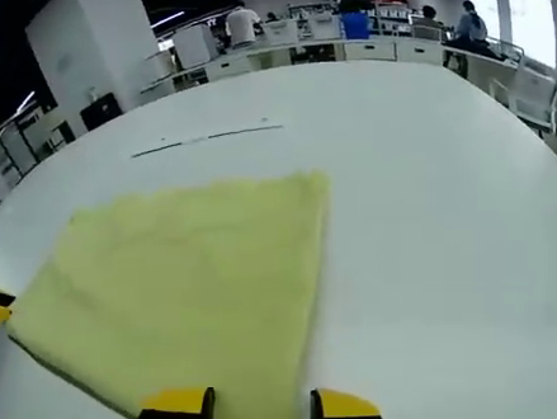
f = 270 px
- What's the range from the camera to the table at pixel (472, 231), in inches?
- About 7in
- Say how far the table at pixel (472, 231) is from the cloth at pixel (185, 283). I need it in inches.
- About 9in
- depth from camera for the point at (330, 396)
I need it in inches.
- About 3in
